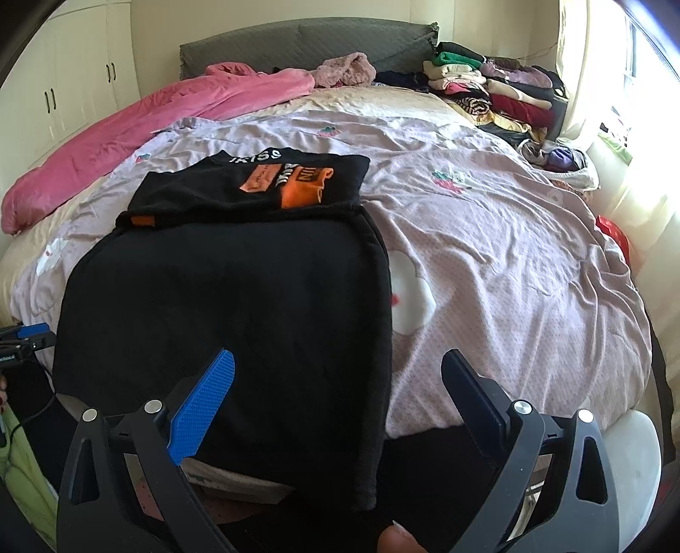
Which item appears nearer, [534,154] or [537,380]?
[537,380]

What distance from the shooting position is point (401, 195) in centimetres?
32.7

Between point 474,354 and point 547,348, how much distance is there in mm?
85

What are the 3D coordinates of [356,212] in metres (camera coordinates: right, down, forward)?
(0.020, -0.072, 0.275)

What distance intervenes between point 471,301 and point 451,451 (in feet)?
0.40

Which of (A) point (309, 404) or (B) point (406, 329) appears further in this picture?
(B) point (406, 329)

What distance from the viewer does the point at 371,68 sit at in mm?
1318

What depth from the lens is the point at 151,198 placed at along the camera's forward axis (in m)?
0.32

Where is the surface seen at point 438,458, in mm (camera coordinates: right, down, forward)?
(69, 123, 138)

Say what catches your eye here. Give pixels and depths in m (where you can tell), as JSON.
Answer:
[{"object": "lilac printed sheet", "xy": [488, 238], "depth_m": 0.266}, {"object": "grey headboard", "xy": [306, 43]}, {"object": "pink blanket", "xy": [140, 136], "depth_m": 0.629}]

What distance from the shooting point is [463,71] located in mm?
1119

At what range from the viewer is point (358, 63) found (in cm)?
128.4

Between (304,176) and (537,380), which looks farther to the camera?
(304,176)

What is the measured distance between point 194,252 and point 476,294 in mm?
275

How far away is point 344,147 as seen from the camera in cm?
43.8

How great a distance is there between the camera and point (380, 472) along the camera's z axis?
0.456 feet

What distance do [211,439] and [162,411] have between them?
11.7cm

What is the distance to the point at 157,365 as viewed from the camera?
17.7cm
